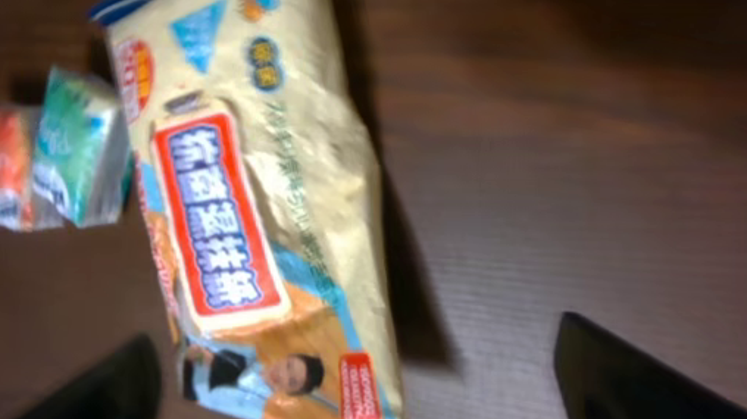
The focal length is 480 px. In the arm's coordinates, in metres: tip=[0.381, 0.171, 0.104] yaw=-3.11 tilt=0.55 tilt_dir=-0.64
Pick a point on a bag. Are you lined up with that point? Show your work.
Bag: pixel (256, 174)
Going straight down, the gripper lands at: (466, 254)
Error right in the picture ≈ -0.079 m
Error up in the picture ≈ 0.033 m
Picture right, in the arm's axes = (cos(yaw), sin(yaw)) = (cos(-3.11), sin(-3.11)) = (-1.000, -0.032)
Picture up, in the arm's axes = (-sin(yaw), cos(yaw)) = (0.032, -1.000)
Move = error right × picture right + error up × picture up = -0.079 × (-1.000, -0.032) + 0.033 × (0.032, -1.000) = (0.080, -0.030) m
Goal = tip + move = (0.381, 0.171) + (0.080, -0.030) = (0.461, 0.141) m
Distance to move = √(0.080² + (-0.030)²) = 0.085 m
Lined up (within 0.02 m)? 0.085 ≥ 0.02, so no
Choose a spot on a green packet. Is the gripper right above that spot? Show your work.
Green packet: pixel (80, 155)
Going straight down, the gripper lands at: (466, 254)
Error right in the picture ≈ -0.189 m
Error up in the picture ≈ 0.039 m
Picture right, in the arm's axes = (cos(yaw), sin(yaw)) = (cos(-3.11), sin(-3.11)) = (-1.000, -0.032)
Picture up, in the arm's axes = (-sin(yaw), cos(yaw)) = (0.032, -1.000)
Move = error right × picture right + error up × picture up = -0.189 × (-1.000, -0.032) + 0.039 × (0.032, -1.000) = (0.190, -0.033) m
Goal = tip + move = (0.381, 0.171) + (0.190, -0.033) = (0.571, 0.138) m
Distance to move = √(0.190² + (-0.033)²) = 0.193 m
Lined up (within 0.02 m)? 0.193 ≥ 0.02, so no
